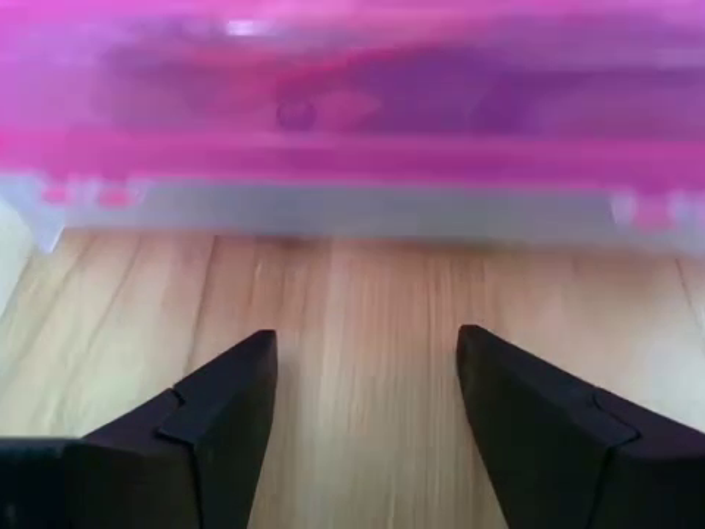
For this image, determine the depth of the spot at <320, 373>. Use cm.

It's about 10.8 cm away.

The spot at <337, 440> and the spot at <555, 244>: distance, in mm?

Just about 73 mm.

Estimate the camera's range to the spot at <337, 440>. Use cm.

The camera is 10.0 cm from the spot at <337, 440>.

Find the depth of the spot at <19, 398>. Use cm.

Somewhere near 10.7 cm.

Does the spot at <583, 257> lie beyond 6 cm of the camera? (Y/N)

Y

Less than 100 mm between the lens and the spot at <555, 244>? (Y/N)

N

